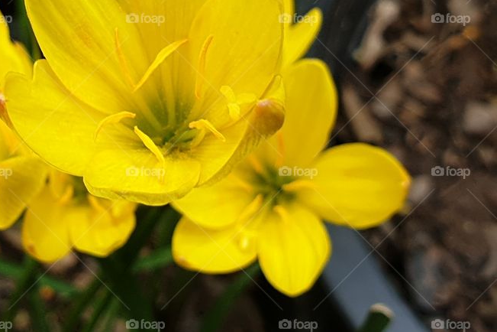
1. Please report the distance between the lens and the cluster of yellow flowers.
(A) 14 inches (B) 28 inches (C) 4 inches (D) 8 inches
(D) 8 inches
